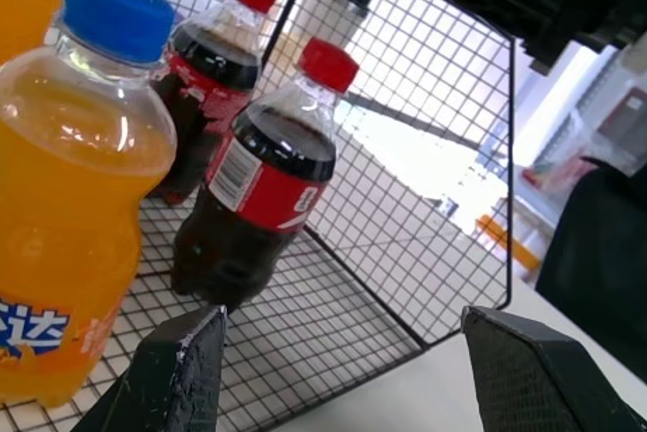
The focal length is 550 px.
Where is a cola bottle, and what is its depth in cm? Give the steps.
Location: (270, 173)
Opposite edges: (218, 150), (317, 200)
Span in the image = sqrt((317 - 218)^2 + (200 - 150)^2) = 111 px
True span ≈ 5.6 cm
Depth = focal length * true span / span in the image = 550 * 5.6 / 111 = 27.7 cm
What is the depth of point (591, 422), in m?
0.065
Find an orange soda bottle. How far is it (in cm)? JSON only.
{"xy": [44, 247], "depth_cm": 17.1}
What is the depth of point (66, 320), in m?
0.185
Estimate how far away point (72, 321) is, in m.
0.186
